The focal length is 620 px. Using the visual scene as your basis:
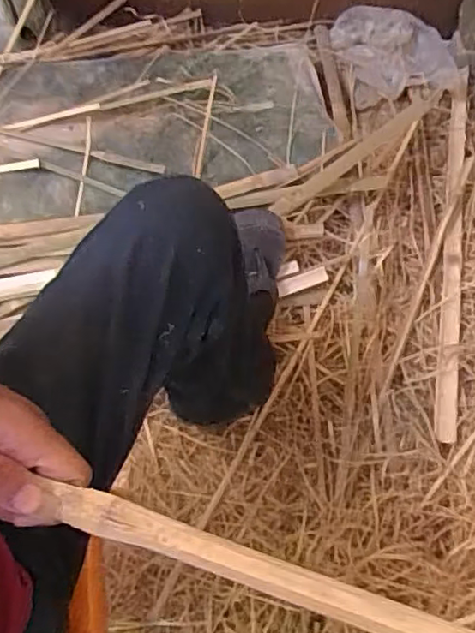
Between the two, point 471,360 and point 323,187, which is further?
point 323,187

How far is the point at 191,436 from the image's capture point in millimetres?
871

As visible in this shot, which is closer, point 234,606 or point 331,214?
point 234,606

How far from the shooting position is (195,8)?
3.991 ft

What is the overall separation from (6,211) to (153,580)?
0.580 meters

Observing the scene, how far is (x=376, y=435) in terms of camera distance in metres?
0.803

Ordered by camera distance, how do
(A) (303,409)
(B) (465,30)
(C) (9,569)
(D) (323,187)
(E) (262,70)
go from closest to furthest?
1. (C) (9,569)
2. (A) (303,409)
3. (D) (323,187)
4. (E) (262,70)
5. (B) (465,30)

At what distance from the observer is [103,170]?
965 mm

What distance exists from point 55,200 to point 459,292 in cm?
62.7

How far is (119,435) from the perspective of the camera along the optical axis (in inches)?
21.46

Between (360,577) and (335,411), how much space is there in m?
0.229

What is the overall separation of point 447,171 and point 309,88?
0.935 feet

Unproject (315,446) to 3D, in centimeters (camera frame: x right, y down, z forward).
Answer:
(10.2, 17.1, 80.6)

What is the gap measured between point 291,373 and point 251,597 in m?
0.301

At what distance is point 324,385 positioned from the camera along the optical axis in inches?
34.39

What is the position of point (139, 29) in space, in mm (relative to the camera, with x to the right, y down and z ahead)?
(-185, -542, 1177)

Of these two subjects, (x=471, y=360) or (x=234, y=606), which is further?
(x=471, y=360)

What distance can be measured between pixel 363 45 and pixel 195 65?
0.359 meters

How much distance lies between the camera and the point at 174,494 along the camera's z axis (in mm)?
826

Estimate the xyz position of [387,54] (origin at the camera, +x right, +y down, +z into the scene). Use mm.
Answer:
(293, -511, 1215)

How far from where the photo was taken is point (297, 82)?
1102 millimetres

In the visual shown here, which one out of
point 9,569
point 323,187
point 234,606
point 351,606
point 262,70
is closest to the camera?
point 351,606

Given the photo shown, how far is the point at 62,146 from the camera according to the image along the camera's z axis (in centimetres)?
99.0
